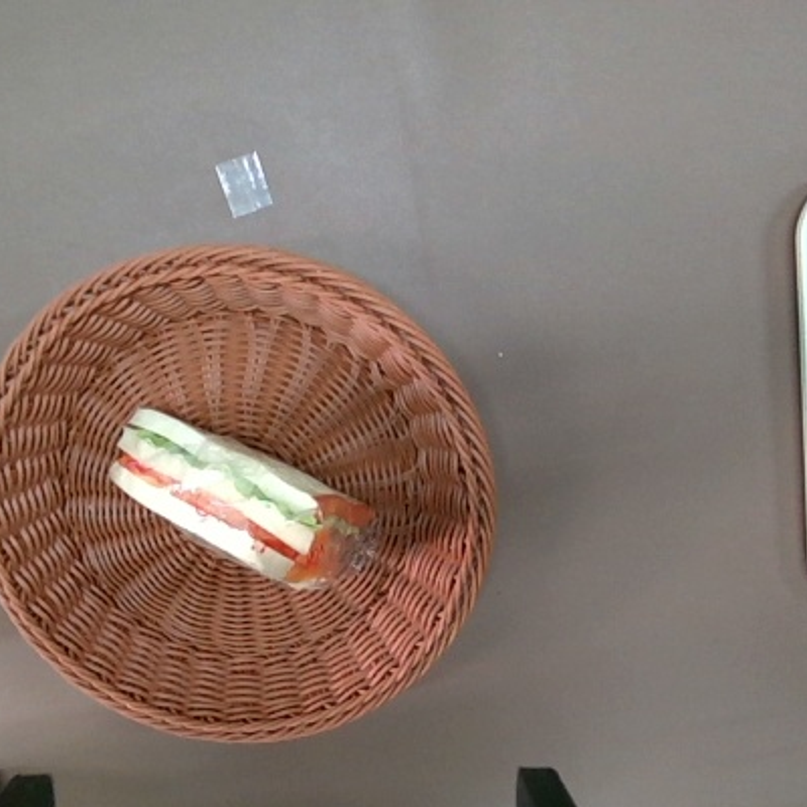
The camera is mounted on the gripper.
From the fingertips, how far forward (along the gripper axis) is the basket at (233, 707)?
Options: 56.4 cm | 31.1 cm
31.1 cm
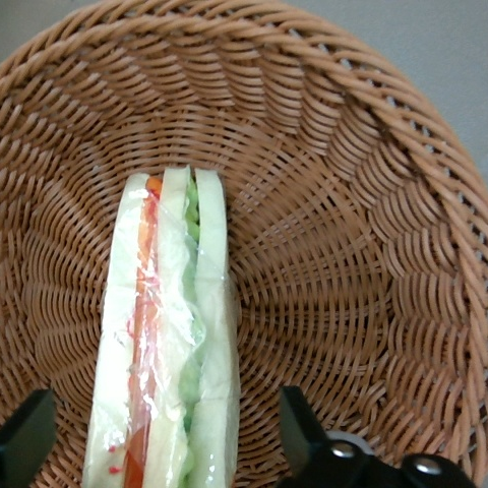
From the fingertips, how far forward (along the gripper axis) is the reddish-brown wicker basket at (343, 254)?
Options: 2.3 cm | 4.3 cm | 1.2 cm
4.3 cm
